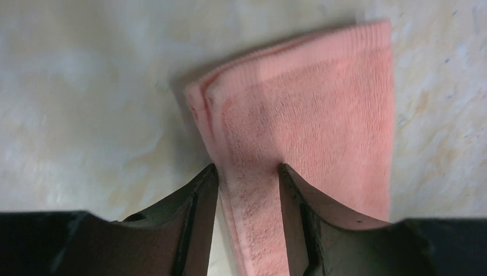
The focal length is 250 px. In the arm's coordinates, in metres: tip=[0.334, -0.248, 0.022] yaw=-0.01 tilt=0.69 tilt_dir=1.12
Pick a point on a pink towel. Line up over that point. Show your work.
Pink towel: at (293, 106)
Where the gripper would land: (244, 166)
Gap right in the image ≈ 0.033 m
Gap up in the image ≈ 0.036 m
Image right, in the arm's axes = (cos(yaw), sin(yaw)) = (cos(-0.01), sin(-0.01)) = (1.000, -0.010)
Image up, in the arm's axes = (-sin(yaw), cos(yaw)) = (0.010, 1.000)
Move = gap right × image right + gap up × image up = 0.033 × (1.000, -0.010) + 0.036 × (0.010, 1.000) = (0.033, 0.036) m
New position = tip + move = (0.334, -0.248) + (0.033, 0.036) = (0.367, -0.212) m
Length of the move = √(0.033² + 0.036²) = 0.049 m
Lined up already (within 0.02 m)? 0.049 ≥ 0.02, so no
